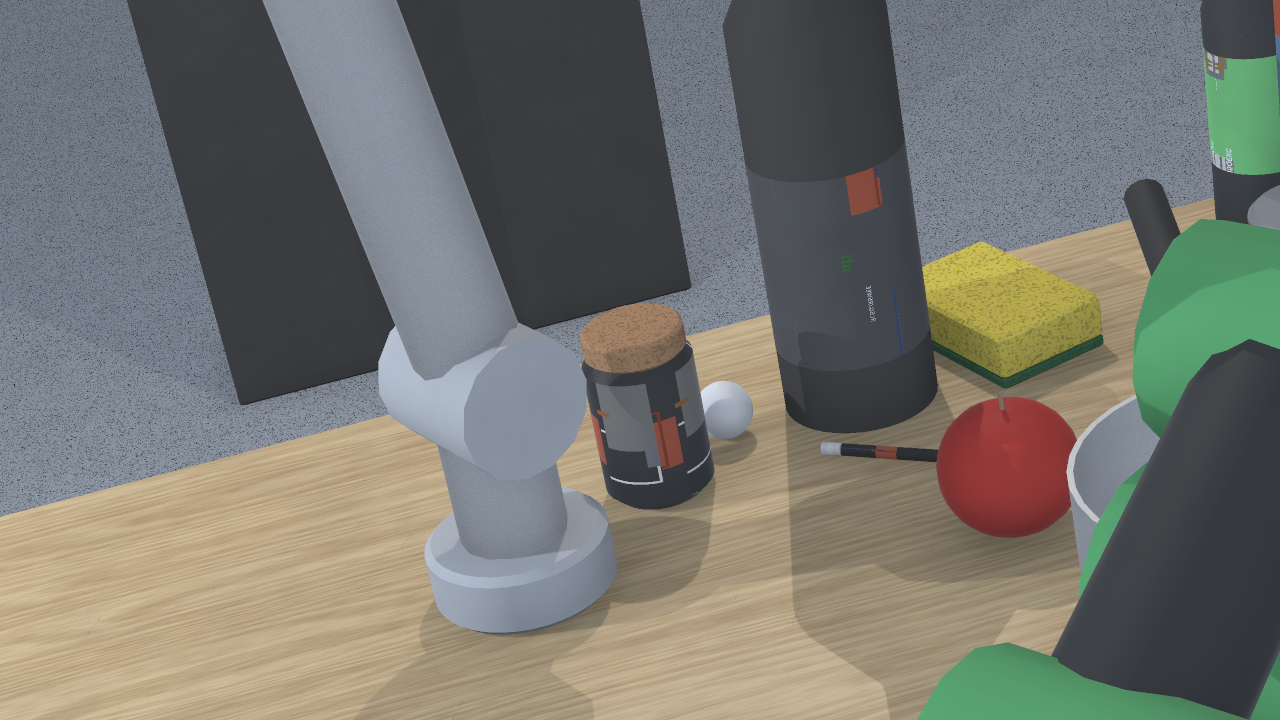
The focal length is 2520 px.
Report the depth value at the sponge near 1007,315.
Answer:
~1.43 m
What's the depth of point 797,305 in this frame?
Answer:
~1.38 m
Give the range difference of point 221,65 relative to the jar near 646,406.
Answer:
~1.54 m
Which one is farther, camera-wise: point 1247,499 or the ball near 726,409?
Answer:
The ball near 726,409
